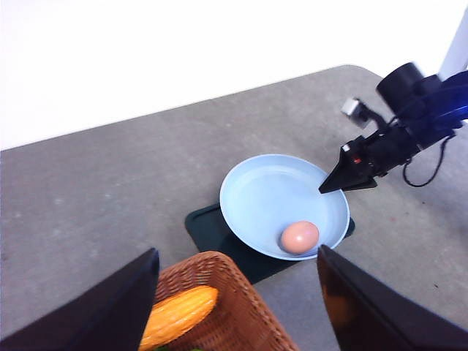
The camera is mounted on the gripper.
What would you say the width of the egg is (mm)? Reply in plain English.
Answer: Probably around 58 millimetres.
